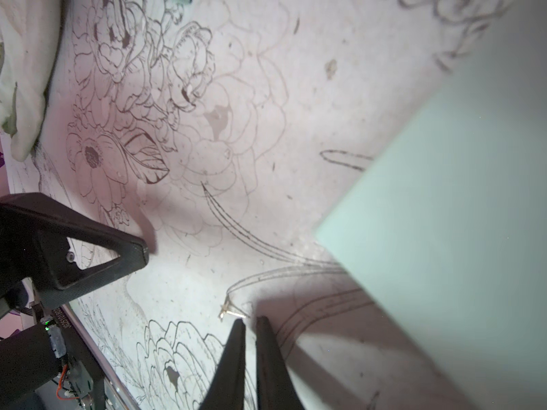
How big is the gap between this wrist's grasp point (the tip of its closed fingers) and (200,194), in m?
0.060

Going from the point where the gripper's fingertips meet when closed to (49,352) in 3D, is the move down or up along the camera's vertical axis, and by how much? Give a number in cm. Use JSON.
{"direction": "down", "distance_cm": 11.0}

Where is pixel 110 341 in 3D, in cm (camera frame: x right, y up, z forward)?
(-14.9, -11.6, 19.8)

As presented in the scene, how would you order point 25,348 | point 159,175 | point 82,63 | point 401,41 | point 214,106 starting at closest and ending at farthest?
point 401,41
point 214,106
point 159,175
point 82,63
point 25,348

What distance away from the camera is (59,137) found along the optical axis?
18.5cm

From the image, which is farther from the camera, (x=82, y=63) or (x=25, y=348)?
(x=25, y=348)

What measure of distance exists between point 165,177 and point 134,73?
5.4cm

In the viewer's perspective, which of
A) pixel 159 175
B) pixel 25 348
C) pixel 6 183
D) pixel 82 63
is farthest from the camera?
pixel 6 183

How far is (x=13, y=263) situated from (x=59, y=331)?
192 mm

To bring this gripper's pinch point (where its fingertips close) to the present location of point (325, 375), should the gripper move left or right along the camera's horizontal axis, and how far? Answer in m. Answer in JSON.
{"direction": "right", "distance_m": 0.027}

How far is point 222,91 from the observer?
0.088 meters

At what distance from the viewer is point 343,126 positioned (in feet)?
0.226

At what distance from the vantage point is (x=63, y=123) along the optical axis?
17.5 centimetres

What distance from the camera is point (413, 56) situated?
5.8 cm

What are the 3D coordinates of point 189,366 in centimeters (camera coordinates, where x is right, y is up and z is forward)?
(-5.1, -8.9, 13.4)

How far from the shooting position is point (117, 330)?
18.5 centimetres

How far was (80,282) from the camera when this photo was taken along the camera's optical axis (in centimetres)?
12.7

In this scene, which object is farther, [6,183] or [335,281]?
[6,183]

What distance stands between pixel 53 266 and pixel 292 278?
0.144 meters

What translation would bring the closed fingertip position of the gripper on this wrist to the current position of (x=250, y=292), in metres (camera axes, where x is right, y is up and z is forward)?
(-0.001, 0.014, 0.003)

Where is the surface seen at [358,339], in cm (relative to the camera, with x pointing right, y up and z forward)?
(2.7, -4.0, 7.8)

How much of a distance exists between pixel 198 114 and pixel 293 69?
46 mm

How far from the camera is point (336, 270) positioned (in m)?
0.078

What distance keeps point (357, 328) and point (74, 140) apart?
0.224m

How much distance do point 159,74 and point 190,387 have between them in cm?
16.6

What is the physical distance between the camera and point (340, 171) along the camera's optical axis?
2.82 inches

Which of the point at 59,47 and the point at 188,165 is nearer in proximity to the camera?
the point at 188,165
